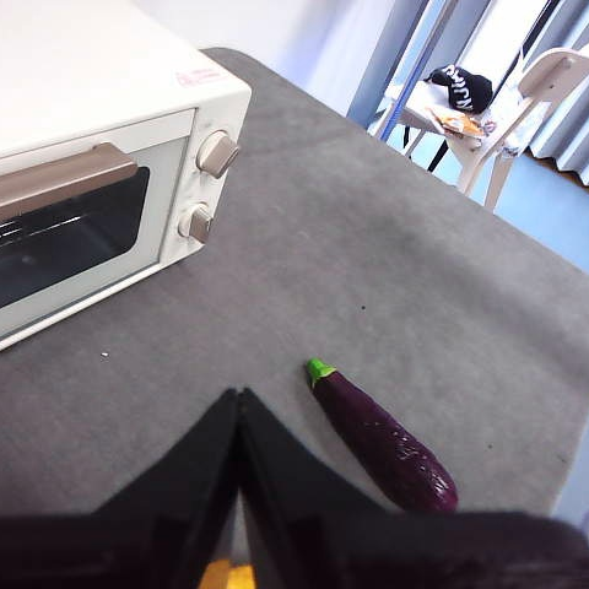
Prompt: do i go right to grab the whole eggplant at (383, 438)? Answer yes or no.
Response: Yes.

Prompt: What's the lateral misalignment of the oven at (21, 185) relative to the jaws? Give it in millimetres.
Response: Looks like 120 mm left.

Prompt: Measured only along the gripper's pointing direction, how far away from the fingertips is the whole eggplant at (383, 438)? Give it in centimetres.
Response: Still 28.3 cm.

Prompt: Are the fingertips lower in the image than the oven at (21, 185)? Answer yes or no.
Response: Yes.

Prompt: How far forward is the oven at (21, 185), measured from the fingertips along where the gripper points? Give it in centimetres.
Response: Still 20.5 cm.

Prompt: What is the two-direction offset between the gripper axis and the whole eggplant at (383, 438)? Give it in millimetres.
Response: Move the gripper 119 mm right and 200 mm down.

